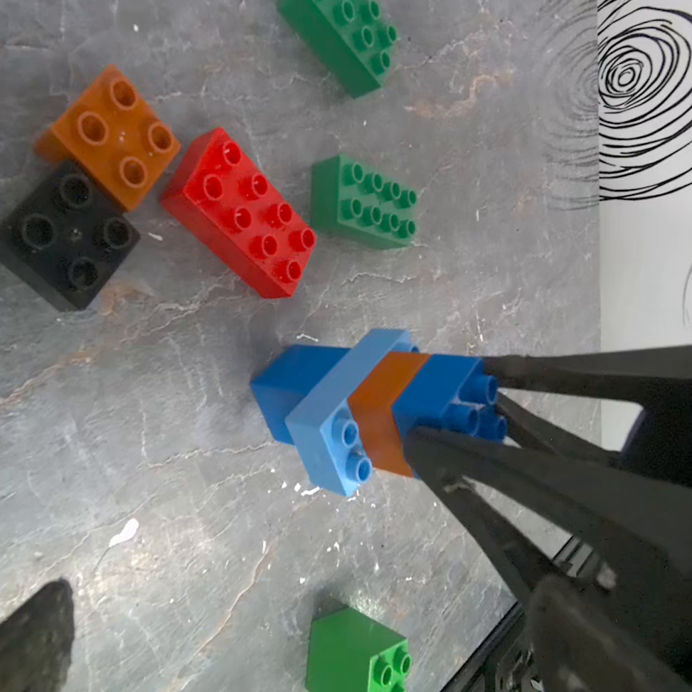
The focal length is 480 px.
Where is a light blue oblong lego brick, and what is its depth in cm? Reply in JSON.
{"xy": [319, 421], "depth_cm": 17.2}
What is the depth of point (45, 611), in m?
0.084
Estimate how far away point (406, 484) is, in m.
0.307
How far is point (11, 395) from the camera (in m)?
0.151
